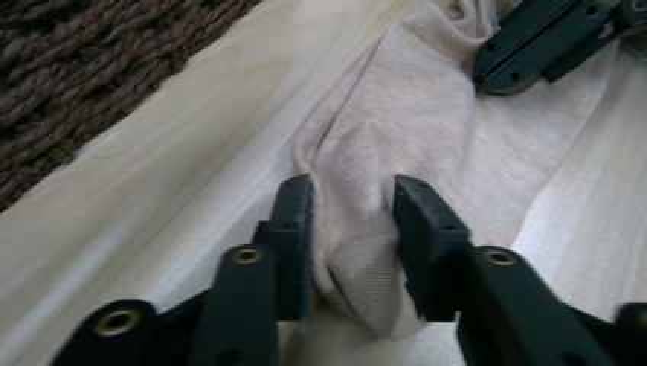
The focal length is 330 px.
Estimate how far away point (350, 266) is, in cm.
8.3
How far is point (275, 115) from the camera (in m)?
0.130
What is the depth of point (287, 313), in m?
0.073
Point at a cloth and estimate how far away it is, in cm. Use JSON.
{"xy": [403, 121], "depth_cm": 10.4}
